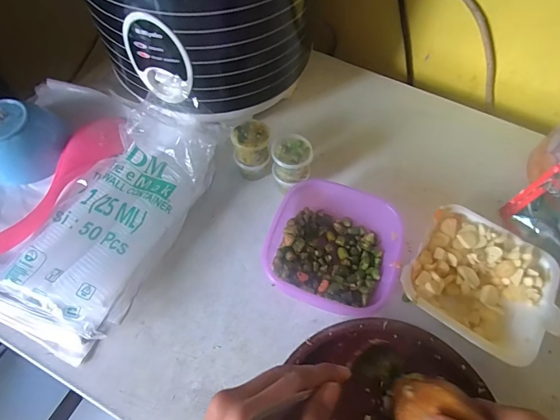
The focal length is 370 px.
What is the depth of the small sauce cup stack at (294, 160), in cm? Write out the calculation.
Endpoints: (285, 135), (285, 192)
Real span ≈ 6.2 cm
Span in the image = 192 - 135 = 57 px
Distance from the camera = focal length * real span / span in the image = 370 * 6.2 / 57 = 40.2 cm
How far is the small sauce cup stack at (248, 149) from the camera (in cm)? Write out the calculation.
Endpoints: (246, 120), (257, 179)
Real span ≈ 6.5 cm
Span in the image = sqrt((257 - 246)^2 + (179 - 120)^2) = 60 px
Distance from the camera = focal length * real span / span in the image = 370 * 6.5 / 60 = 40.1 cm
